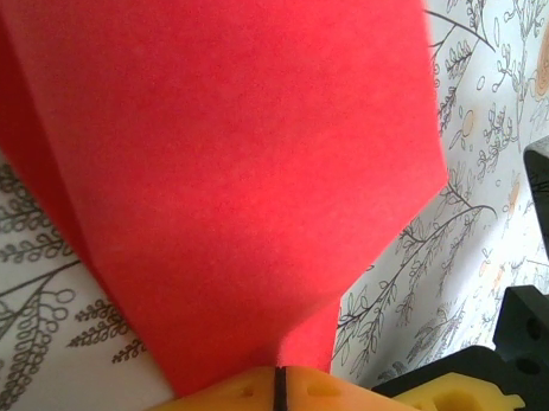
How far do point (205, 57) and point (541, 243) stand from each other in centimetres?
32.8

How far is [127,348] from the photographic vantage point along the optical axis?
0.066m

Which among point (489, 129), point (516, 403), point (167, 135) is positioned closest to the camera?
point (167, 135)

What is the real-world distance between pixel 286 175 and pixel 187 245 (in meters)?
0.021

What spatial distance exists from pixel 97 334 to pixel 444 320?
15.7cm

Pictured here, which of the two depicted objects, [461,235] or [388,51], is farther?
[461,235]

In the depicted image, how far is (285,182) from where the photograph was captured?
0.079 metres

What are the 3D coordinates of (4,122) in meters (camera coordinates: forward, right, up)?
(0.047, -0.028, 0.008)

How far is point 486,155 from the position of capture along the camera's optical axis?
0.175 m

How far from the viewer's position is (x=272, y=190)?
0.076 metres

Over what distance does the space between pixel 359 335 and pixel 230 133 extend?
81 millimetres

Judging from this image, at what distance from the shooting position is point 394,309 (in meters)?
0.142

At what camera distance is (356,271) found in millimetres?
102

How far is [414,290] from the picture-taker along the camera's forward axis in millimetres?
151

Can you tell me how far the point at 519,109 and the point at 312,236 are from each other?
15.3 centimetres

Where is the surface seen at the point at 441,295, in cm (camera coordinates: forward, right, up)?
(17.5, 6.3, -3.4)

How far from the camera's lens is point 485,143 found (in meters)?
0.170

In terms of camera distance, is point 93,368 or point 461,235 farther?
point 461,235

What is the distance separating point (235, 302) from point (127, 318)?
19mm

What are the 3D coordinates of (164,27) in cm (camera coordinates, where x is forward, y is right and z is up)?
(5.6, -1.3, 2.2)

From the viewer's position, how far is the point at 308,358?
0.100 m

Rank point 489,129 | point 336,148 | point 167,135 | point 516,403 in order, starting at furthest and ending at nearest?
point 489,129, point 516,403, point 336,148, point 167,135

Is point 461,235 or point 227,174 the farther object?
point 461,235
